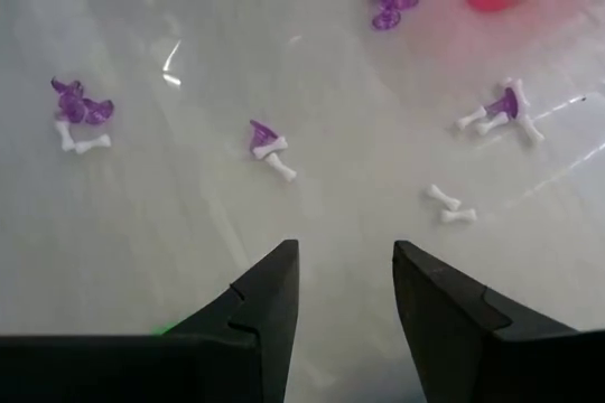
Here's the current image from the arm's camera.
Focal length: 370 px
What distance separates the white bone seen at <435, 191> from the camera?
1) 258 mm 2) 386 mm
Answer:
1)
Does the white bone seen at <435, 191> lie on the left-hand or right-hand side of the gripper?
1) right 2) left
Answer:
1)
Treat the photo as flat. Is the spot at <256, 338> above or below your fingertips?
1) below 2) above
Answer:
1)
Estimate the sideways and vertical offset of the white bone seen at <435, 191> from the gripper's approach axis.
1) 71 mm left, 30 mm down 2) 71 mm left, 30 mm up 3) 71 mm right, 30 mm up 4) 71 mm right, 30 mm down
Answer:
4)
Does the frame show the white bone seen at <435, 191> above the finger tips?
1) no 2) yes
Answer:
2)
